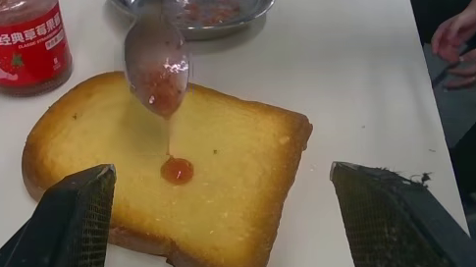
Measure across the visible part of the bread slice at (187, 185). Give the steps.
Physical span: about 13.1 cm
Endpoints: (30, 134), (279, 215)
Span in the image = sqrt((279 - 30)^2 + (215 - 134)^2) = 262 px
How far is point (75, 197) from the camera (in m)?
0.076
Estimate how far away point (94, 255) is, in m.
0.082
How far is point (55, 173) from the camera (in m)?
0.184
